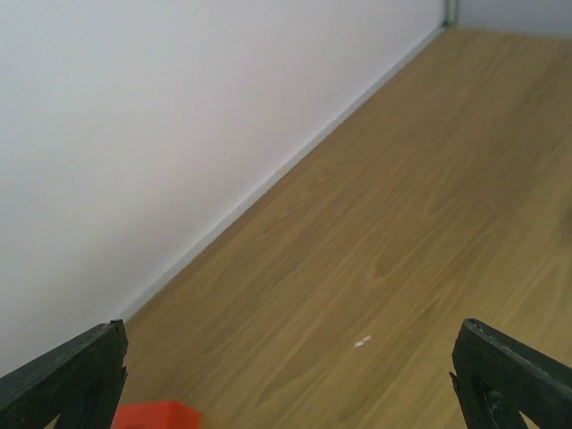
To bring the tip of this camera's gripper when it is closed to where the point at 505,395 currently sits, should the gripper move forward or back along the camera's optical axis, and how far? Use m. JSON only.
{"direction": "back", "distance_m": 0.023}

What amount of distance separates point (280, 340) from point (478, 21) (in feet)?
2.508

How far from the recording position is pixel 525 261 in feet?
1.229

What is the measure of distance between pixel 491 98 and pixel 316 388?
1.661 ft

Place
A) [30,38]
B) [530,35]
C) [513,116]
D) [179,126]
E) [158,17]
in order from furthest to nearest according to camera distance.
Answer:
[530,35] > [513,116] > [179,126] > [158,17] > [30,38]

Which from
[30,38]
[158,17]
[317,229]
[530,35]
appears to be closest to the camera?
[30,38]

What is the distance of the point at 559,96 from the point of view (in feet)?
1.682

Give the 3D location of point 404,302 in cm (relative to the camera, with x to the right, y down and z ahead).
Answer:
(13.2, 9.3, 38.4)

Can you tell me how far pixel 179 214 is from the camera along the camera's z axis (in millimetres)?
485

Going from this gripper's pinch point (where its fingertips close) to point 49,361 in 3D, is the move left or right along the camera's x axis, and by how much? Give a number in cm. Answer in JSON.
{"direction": "left", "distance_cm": 4.8}

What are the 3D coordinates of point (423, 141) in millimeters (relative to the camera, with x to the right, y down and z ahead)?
(211, -117, 532)

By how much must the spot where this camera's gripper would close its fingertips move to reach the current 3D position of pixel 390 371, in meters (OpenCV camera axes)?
(0.103, 0.117, 0.249)

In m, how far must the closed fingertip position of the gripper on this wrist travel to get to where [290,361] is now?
0.307

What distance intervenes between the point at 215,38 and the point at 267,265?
287 millimetres

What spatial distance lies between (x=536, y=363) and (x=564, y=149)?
50.6 cm

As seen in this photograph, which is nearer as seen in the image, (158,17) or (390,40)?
(158,17)

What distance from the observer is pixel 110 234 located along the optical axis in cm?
42.3

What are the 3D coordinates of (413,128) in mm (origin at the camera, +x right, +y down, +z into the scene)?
(205, -144, 557)

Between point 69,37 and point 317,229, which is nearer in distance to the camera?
point 69,37

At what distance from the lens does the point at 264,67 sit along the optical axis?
18.82 inches

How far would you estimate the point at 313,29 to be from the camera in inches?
20.07

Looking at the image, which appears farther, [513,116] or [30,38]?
[513,116]

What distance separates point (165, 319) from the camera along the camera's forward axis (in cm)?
45.7

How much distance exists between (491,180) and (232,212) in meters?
0.365

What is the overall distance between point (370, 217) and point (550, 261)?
0.661 feet

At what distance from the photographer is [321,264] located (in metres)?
0.445

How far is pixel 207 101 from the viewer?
43.9 cm
